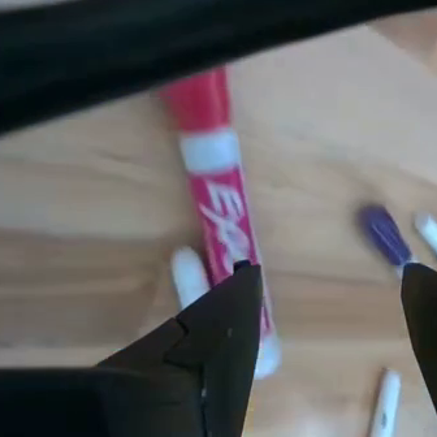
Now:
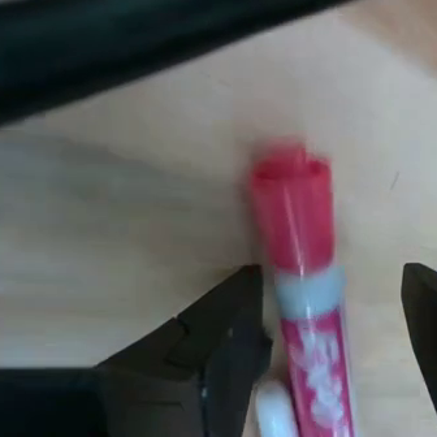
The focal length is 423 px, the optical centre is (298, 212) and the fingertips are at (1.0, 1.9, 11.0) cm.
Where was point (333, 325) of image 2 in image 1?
[236, 184]
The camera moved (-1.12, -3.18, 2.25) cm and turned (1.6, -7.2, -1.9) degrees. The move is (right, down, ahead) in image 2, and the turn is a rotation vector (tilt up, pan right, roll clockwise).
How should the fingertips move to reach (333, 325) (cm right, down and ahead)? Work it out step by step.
Same point in image 1: (236, 184)
Lens distortion: small
Without the rotation = (236, 184) rotated by (-1.6, 7.2, 1.9) degrees = (290, 195)
Disparity in y = 195 − 325 = -130 px
Pixels from centre = 195 − 212 = -17 px
Depth = (focal length × move down − pixels from centre × move ahead) / disparity = (423 × (-3.18) − (-17) × 2.25) / (-130) = (-1345.14 − (-38.25)) / (-130) = -1306.89 / (-130) = 10.1 cm
Right of the camera = (x − centre x) × depth / focal length = (333 − 298) × 10.1 / 423 = 0.8 cm
Down from the camera = (y − centre y) × depth / focal length = (325 − 212) × 10.1 / 423 = 2.7 cm
Offset = (right, down, depth) − fingertips = (0.8, 2.7, 10.1) − (1.0, 1.9, 11.0) = (-0.2, 0.8, -0.9) cm
Between the fingers? yes
